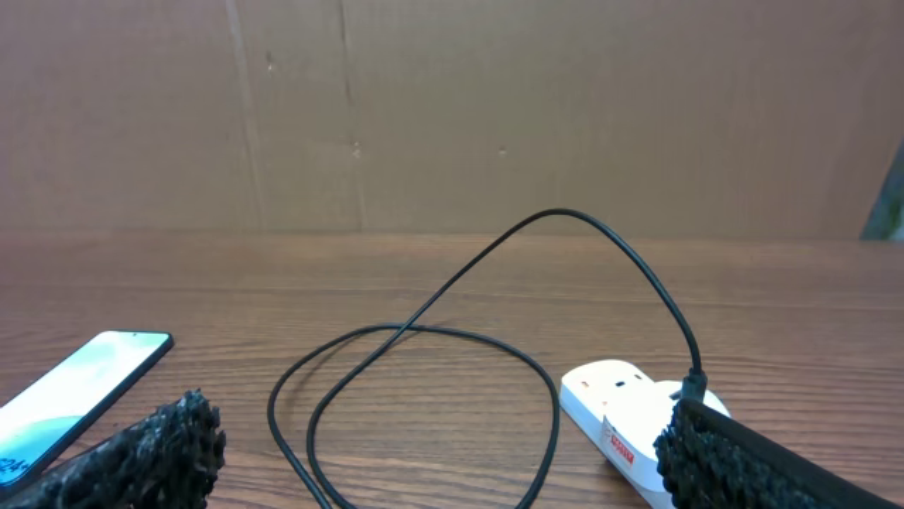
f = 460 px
Prompt: Tool tip moves 38 centimetres along its heading. Still short of the phone located at (54, 409) afterwards?
Response: No.

Prompt: To get my fingers lined up with the phone located at (54, 409), which way and how far do I move sideways in cm? Answer in a sentence.
Response: Measured left/right from the fingertips, the phone located at (54, 409) sits 29.5 centimetres to the left.

